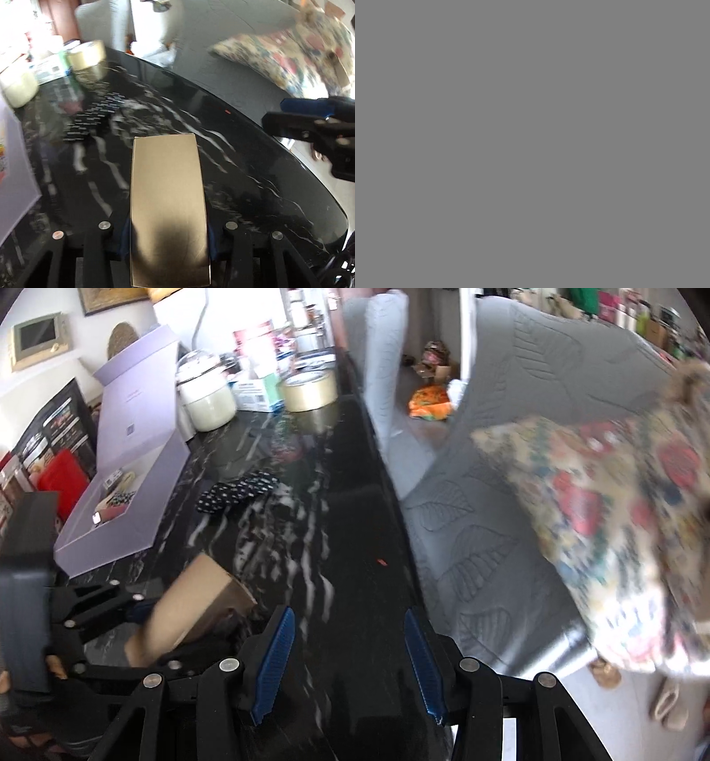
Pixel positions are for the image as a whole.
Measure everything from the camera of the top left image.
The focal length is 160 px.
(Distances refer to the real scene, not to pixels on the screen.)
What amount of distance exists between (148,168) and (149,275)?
0.066 metres

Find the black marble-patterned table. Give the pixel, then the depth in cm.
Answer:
(258,165), 16.8 cm

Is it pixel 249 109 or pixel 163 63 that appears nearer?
pixel 249 109

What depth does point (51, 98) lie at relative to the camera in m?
0.255

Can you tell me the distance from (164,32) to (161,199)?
227.5 centimetres

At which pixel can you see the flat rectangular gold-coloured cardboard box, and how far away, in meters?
(168, 206), 0.086 meters

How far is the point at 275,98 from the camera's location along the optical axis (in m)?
0.300

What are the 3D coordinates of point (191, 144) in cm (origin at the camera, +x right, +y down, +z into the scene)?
(1.0, 0.1, 10.6)

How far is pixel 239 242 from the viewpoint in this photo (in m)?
0.062

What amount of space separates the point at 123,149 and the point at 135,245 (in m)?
0.122

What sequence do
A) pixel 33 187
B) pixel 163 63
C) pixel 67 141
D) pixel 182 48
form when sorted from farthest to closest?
pixel 163 63
pixel 182 48
pixel 67 141
pixel 33 187

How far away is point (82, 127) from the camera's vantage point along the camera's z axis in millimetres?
198

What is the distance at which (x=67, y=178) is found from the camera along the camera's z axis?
0.152 metres

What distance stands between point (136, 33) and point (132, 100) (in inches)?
74.60

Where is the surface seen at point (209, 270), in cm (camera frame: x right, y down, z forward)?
(1.9, 6.9, 6.6)

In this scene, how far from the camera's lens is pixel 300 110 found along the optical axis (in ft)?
0.401

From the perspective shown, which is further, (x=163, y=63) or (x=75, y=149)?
(x=163, y=63)

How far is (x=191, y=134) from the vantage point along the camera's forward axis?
0.362ft

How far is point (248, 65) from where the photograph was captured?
26.0 centimetres
